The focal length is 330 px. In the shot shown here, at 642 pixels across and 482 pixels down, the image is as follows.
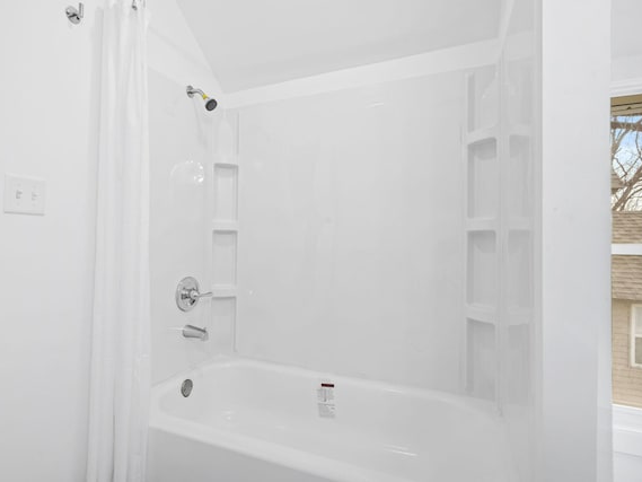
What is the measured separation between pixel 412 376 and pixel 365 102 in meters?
1.38

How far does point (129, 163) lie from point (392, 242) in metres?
1.17

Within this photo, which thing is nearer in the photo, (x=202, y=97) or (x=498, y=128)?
(x=498, y=128)

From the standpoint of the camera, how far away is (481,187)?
4.82ft

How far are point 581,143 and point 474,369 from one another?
44.1 inches

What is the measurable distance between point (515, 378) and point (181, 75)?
6.41 feet

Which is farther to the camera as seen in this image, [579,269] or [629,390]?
[629,390]

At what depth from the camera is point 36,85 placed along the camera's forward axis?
40.1 inches

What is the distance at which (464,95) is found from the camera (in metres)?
1.51

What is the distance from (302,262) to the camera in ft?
5.87

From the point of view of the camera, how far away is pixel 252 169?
1.89m

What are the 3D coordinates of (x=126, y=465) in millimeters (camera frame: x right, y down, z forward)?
(-661, 764, 1093)

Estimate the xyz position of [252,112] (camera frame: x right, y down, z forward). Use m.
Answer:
(-0.40, -0.75, 1.90)

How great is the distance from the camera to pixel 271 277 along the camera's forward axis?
73.0 inches

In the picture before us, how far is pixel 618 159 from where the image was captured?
4.60 feet

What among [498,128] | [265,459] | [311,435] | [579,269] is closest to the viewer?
[579,269]

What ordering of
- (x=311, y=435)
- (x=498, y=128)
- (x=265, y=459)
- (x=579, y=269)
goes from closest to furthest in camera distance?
1. (x=579, y=269)
2. (x=265, y=459)
3. (x=498, y=128)
4. (x=311, y=435)

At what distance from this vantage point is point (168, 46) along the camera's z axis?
1588 millimetres

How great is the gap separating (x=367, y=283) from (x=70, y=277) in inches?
49.0

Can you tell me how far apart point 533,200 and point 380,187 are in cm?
89

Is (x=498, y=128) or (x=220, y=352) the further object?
(x=220, y=352)

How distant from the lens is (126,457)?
1.10 metres

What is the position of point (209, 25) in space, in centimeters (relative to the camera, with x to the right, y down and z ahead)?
(-59, -113, 171)
